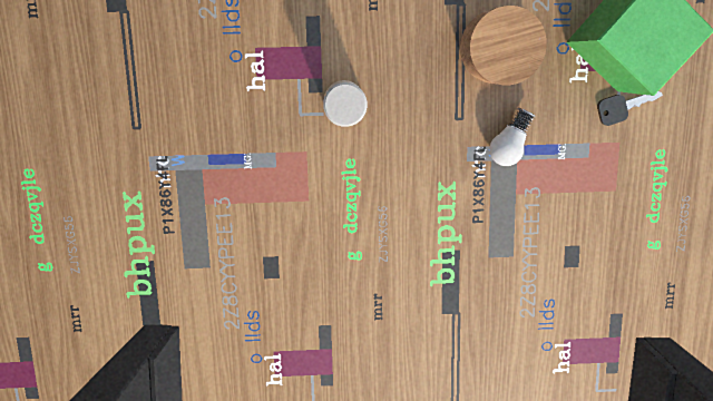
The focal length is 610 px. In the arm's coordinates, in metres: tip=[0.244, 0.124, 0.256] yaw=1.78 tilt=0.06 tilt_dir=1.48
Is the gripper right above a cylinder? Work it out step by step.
Cylinder: pixel (344, 104)
Going straight down, the gripper lands at: (355, 163)
Offset right in the picture ≈ -0.009 m
Offset up in the picture ≈ 0.044 m
Picture right, in the arm's axes = (cos(yaw), sin(yaw)) = (cos(1.78), sin(1.78)) = (-0.208, 0.978)
Picture up, in the arm's axes = (-sin(yaw), cos(yaw)) = (-0.978, -0.208)
Move = offset right × picture right + offset up × picture up = -0.009 × (-0.208, 0.978) + 0.044 × (-0.978, -0.208) = (-0.041, -0.018) m
Goal = tip + move = (0.244, 0.124) + (-0.041, -0.018) = (0.203, 0.106) m
Distance to move = √((-0.041)² + (-0.018)²) = 0.045 m
Lined up (within 0.02 m)? 0.045 ≥ 0.02, so no
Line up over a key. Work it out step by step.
Key: pixel (619, 107)
Going straight down, the gripper lands at: (355, 163)
Offset right in the picture ≈ 0.183 m
Offset up in the picture ≈ 0.043 m
Picture right, in the arm's axes = (cos(yaw), sin(yaw)) = (cos(1.78), sin(1.78)) = (-0.208, 0.978)
Picture up, in the arm's axes = (-sin(yaw), cos(yaw)) = (-0.978, -0.208)
Move = offset right × picture right + offset up × picture up = 0.183 × (-0.208, 0.978) + 0.043 × (-0.978, -0.208) = (-0.080, 0.170) m
Goal = tip + move = (0.244, 0.124) + (-0.080, 0.170) = (0.164, 0.294) m
Distance to move = √((-0.080)² + 0.170²) = 0.188 m
Already lined up (within 0.02 m)? 0.188 ≥ 0.02, so no
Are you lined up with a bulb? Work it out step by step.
Bulb: pixel (511, 139)
Going straight down, the gripper lands at: (355, 163)
Offset right in the picture ≈ 0.105 m
Offset up in the picture ≈ 0.021 m
Picture right, in the arm's axes = (cos(yaw), sin(yaw)) = (cos(1.78), sin(1.78)) = (-0.208, 0.978)
Picture up, in the arm's axes = (-sin(yaw), cos(yaw)) = (-0.978, -0.208)
Move = offset right × picture right + offset up × picture up = 0.105 × (-0.208, 0.978) + 0.021 × (-0.978, -0.208) = (-0.042, 0.098) m
Goal = tip + move = (0.244, 0.124) + (-0.042, 0.098) = (0.202, 0.222) m
Distance to move = √((-0.042)² + 0.098²) = 0.107 m
Lined up (within 0.02 m)? 0.107 ≥ 0.02, so no
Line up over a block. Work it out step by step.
Block: pixel (640, 41)
Going straight down, the gripper lands at: (355, 163)
Offset right in the picture ≈ 0.168 m
Offset up in the picture ≈ 0.086 m
Picture right, in the arm's axes = (cos(yaw), sin(yaw)) = (cos(1.78), sin(1.78)) = (-0.208, 0.978)
Picture up, in the arm's axes = (-sin(yaw), cos(yaw)) = (-0.978, -0.208)
Move = offset right × picture right + offset up × picture up = 0.168 × (-0.208, 0.978) + 0.086 × (-0.978, -0.208) = (-0.119, 0.146) m
Goal = tip + move = (0.244, 0.124) + (-0.119, 0.146) = (0.125, 0.270) m
Distance to move = √((-0.119)² + 0.146²) = 0.188 m
Already lined up (within 0.02 m)? 0.188 ≥ 0.02, so no
